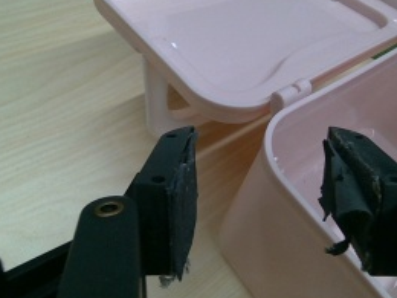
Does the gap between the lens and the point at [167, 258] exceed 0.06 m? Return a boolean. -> true
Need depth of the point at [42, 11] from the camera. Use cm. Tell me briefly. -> The camera is separated from the point at [42, 11] by 33.6 cm.
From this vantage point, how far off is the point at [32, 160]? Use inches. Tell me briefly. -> The camera sees the point at [32, 160] at a depth of 10.0 in.
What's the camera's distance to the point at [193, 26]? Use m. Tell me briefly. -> The point at [193, 26] appears at a camera distance of 0.225 m.
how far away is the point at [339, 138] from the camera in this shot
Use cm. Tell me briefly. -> The distance between the lens and the point at [339, 138] is 9.2 cm.
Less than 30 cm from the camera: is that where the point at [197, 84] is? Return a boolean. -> true
